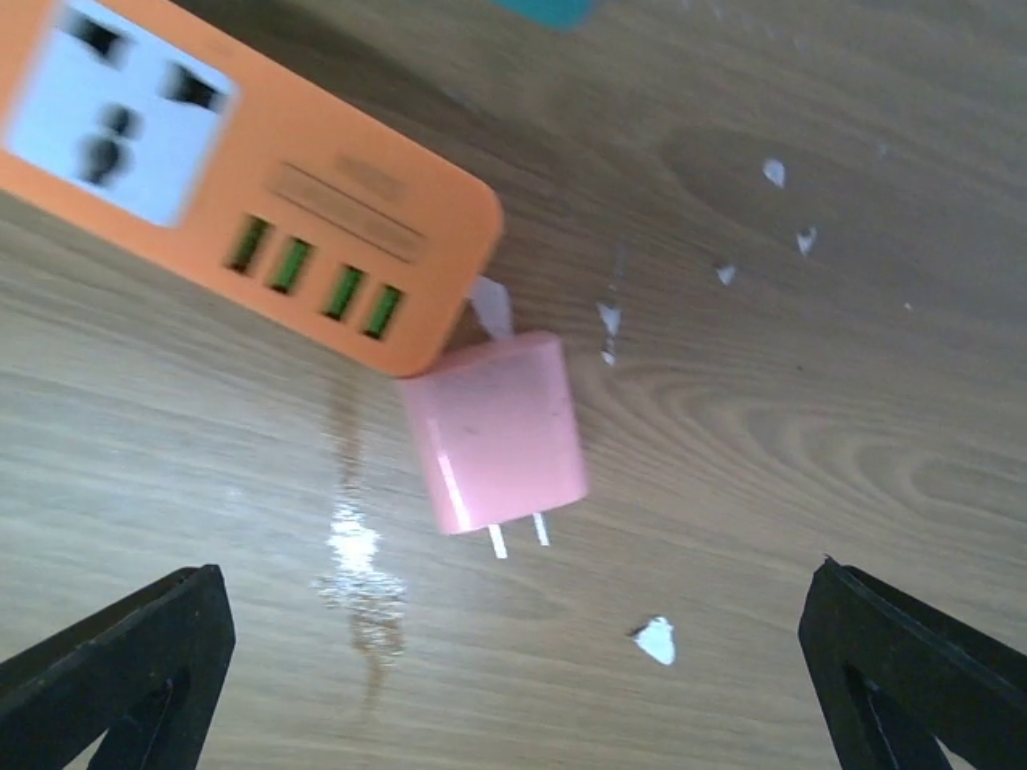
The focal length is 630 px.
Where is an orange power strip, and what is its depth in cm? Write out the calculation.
Location: (241, 177)
Edges: (176, 272), (277, 64)
Span in the image = sqrt((277 - 176)**2 + (272 - 64)**2) = 231 px
Actual span ~ 4.8 cm
Depth = focal length * actual span / span in the image = 630 * 4.8 / 231 = 13.1 cm
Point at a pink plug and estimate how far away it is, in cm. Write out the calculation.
Location: (495, 430)
Edges: (423, 469), (575, 427)
Span in the image = sqrt((575 - 423)**2 + (469 - 427)**2) = 158 px
Actual span ~ 3.9 cm
Depth = focal length * actual span / span in the image = 630 * 3.9 / 158 = 15.6 cm
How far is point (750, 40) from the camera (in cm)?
17.2
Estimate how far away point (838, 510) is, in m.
0.207
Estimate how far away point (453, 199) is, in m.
0.137
